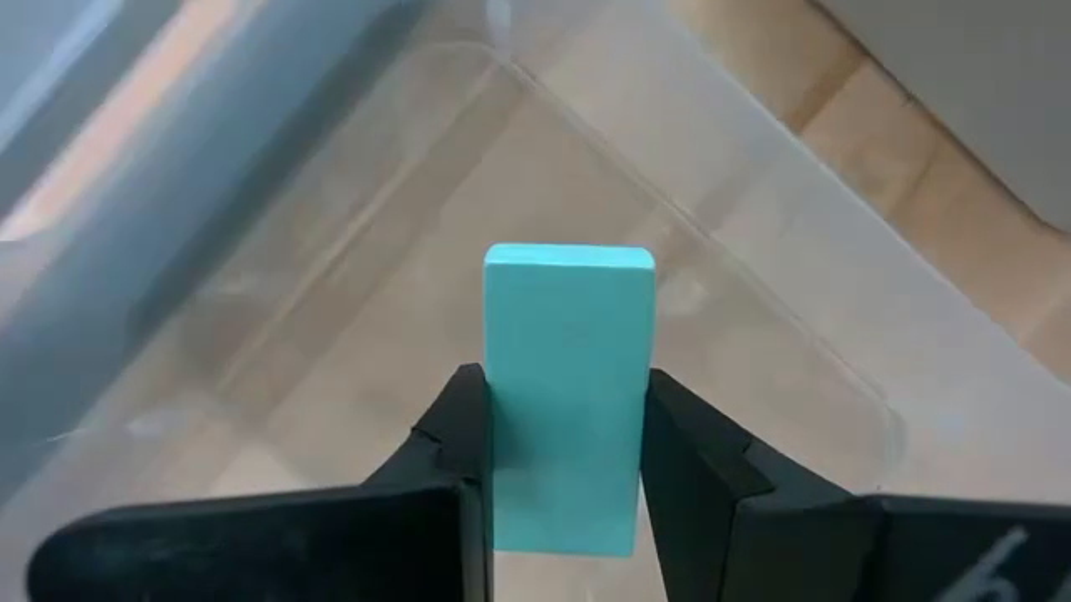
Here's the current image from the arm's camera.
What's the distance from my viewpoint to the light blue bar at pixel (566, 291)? 0.091 metres
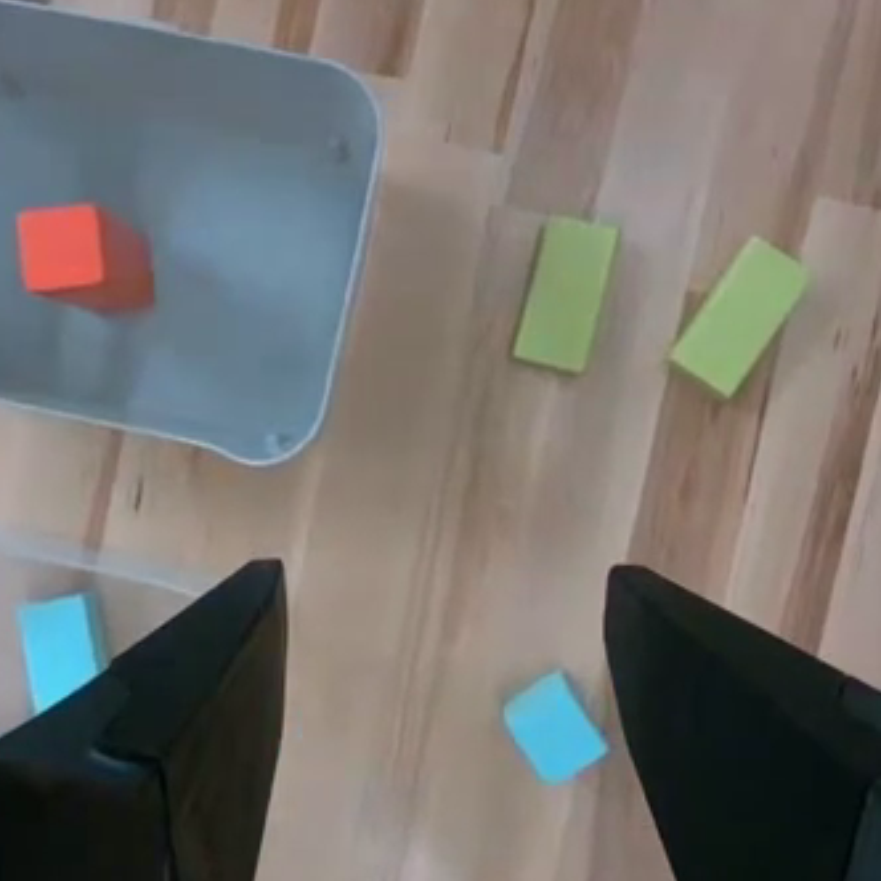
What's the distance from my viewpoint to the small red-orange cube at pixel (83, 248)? 0.305 metres
